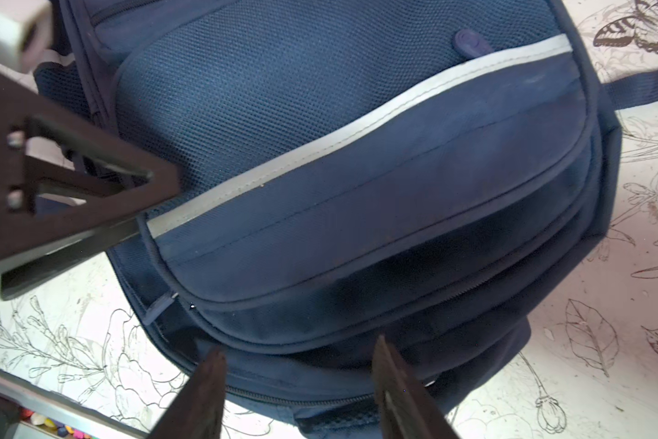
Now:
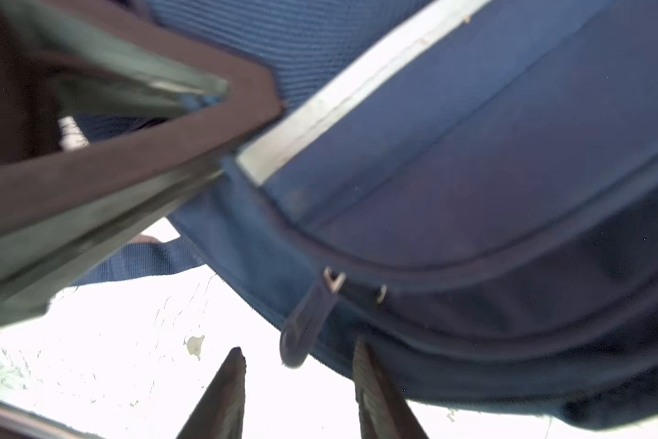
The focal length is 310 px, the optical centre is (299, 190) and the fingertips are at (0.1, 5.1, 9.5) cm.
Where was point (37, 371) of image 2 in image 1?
[10, 330]
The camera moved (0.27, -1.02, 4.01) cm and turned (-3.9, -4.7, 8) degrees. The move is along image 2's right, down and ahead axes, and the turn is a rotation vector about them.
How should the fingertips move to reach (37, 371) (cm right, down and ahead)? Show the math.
Same point in image 1: (10, 330)
Lens distortion: small
Corrected for the turn = (10, 330) rotated by (3.9, 4.7, -8) degrees = (80, 330)
Disparity in x = 80 - 37 = 43 px
Pixels from centre = 80 - 299 = -219 px
Depth = (focal length * move right - pixels from centre * move ahead) / disparity = (310 * 0.27 - (-219) * 4.01) / 43 = (83.7 - (-878.19)) / 43 = 961.89 / 43 = 22.4 cm
Right of the camera ~ -19.0 cm
Down from the camera ~ 12.3 cm
From the fingertips = (right, down, depth) - fingertips = (-19.0, 12.3, 22.4) - (0.1, 5.1, 9.5) = (-19.1, 7.2, 12.9) cm
Would the fingertips close on that exact spot? no
